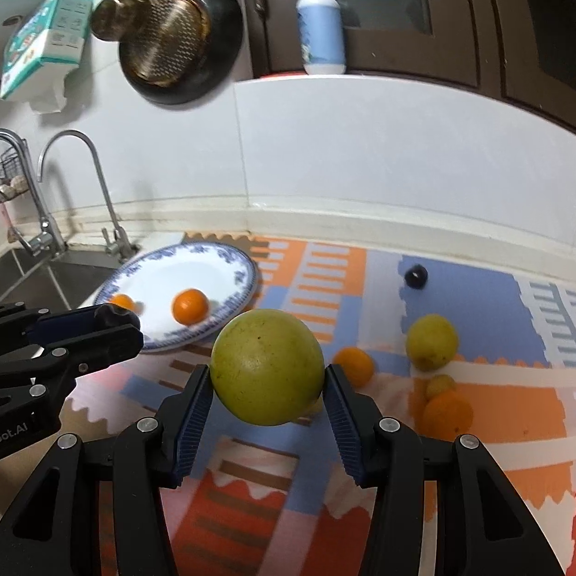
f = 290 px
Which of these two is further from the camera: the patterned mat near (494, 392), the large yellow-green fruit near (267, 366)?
patterned mat

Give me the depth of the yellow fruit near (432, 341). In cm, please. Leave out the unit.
20.2

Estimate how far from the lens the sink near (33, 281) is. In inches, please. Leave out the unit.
19.0

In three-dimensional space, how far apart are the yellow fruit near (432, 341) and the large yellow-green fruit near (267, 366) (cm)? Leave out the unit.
16.8

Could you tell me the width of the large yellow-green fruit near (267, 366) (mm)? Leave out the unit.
47

